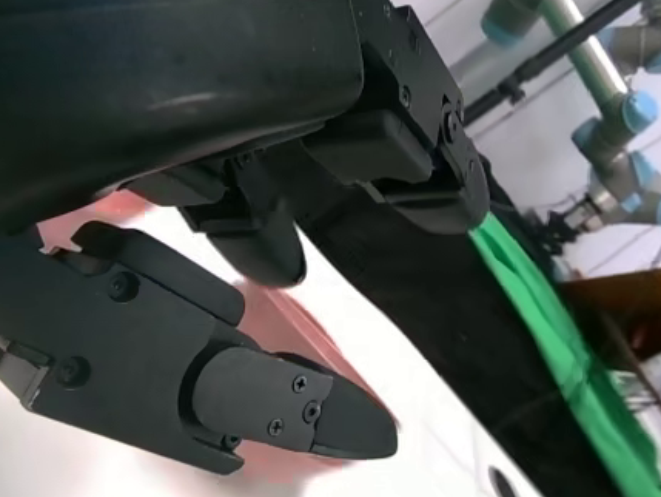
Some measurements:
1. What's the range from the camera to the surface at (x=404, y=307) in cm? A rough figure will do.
93cm
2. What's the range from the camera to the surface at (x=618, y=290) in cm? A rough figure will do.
117cm
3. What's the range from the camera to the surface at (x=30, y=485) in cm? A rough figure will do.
24cm
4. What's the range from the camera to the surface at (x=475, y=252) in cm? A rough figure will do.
93cm
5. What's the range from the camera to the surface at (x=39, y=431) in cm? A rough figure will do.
26cm
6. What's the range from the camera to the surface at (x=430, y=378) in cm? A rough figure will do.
70cm
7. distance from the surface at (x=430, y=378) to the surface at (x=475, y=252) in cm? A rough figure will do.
30cm
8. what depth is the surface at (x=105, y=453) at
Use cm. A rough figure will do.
28cm
